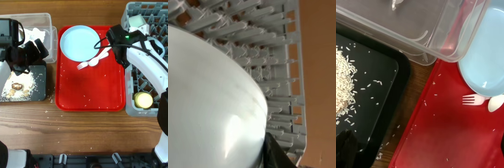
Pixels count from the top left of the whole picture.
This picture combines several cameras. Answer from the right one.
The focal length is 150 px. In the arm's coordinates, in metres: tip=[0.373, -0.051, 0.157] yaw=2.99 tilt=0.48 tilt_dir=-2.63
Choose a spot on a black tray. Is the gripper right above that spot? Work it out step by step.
Black tray: pixel (382, 80)
Where the gripper would land: (389, 88)
Error right in the picture ≈ -0.009 m
Error up in the picture ≈ 0.015 m
Picture right, in the arm's axes = (cos(yaw), sin(yaw)) = (cos(2.99), sin(2.99)) = (-0.989, 0.151)
Picture up, in the arm's axes = (-sin(yaw), cos(yaw)) = (-0.151, -0.989)
Move = error right × picture right + error up × picture up = -0.009 × (-0.989, 0.151) + 0.015 × (-0.151, -0.989) = (0.007, -0.016) m
New position = tip + move = (0.373, -0.051) + (0.007, -0.016) = (0.380, -0.067) m
Length of the move = √(0.007² + (-0.016)²) = 0.017 m
Lined up (within 0.02 m)? 0.017 < 0.02, so yes
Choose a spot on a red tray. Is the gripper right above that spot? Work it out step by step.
Red tray: pixel (466, 135)
Where the gripper would land: (389, 88)
Error right in the picture ≈ 0.162 m
Error up in the picture ≈ -0.116 m
Picture right, in the arm's axes = (cos(yaw), sin(yaw)) = (cos(2.99), sin(2.99)) = (-0.989, 0.151)
Picture up, in the arm's axes = (-sin(yaw), cos(yaw)) = (-0.151, -0.989)
Move = error right × picture right + error up × picture up = 0.162 × (-0.989, 0.151) + (-0.116) × (-0.151, -0.989) = (-0.143, 0.139) m
New position = tip + move = (0.373, -0.051) + (-0.143, 0.139) = (0.230, 0.088) m
Length of the move = √((-0.143)² + 0.139²) = 0.199 m
Lined up (within 0.02 m)? 0.199 ≥ 0.02, so no
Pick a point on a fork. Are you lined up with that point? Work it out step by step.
Fork: pixel (472, 99)
Where the gripper would land: (389, 88)
Error right in the picture ≈ 0.164 m
Error up in the picture ≈ -0.032 m
Picture right, in the arm's axes = (cos(yaw), sin(yaw)) = (cos(2.99), sin(2.99)) = (-0.989, 0.151)
Picture up, in the arm's axes = (-sin(yaw), cos(yaw)) = (-0.151, -0.989)
Move = error right × picture right + error up × picture up = 0.164 × (-0.989, 0.151) + (-0.032) × (-0.151, -0.989) = (-0.157, 0.056) m
New position = tip + move = (0.373, -0.051) + (-0.157, 0.056) = (0.216, 0.005) m
Length of the move = √((-0.157)² + 0.056²) = 0.167 m
Lined up (within 0.02 m)? 0.167 ≥ 0.02, so no
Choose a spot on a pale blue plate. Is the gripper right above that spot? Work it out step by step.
Pale blue plate: pixel (499, 51)
Where the gripper would land: (389, 88)
Error right in the picture ≈ 0.228 m
Error up in the picture ≈ 0.066 m
Picture right, in the arm's axes = (cos(yaw), sin(yaw)) = (cos(2.99), sin(2.99)) = (-0.989, 0.151)
Picture up, in the arm's axes = (-sin(yaw), cos(yaw)) = (-0.151, -0.989)
Move = error right × picture right + error up × picture up = 0.228 × (-0.989, 0.151) + 0.066 × (-0.151, -0.989) = (-0.235, -0.031) m
New position = tip + move = (0.373, -0.051) + (-0.235, -0.031) = (0.138, -0.082) m
Length of the move = √((-0.235)² + (-0.031)²) = 0.237 m
Lined up (within 0.02 m)? 0.237 ≥ 0.02, so no
